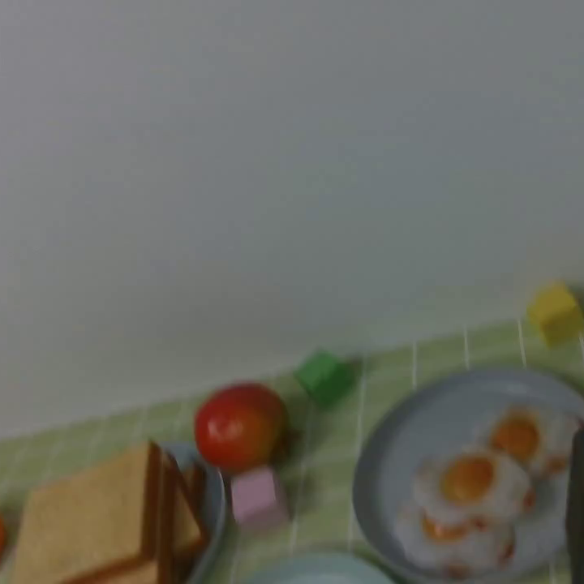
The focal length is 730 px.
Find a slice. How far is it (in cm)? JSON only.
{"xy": [88, 536], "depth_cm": 48.5}
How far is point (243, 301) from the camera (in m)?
0.566
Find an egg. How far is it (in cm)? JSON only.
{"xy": [473, 485], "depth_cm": 45.2}
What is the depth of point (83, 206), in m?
0.517
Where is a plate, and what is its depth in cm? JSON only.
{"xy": [433, 422], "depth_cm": 50.4}
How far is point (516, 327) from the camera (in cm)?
54.4
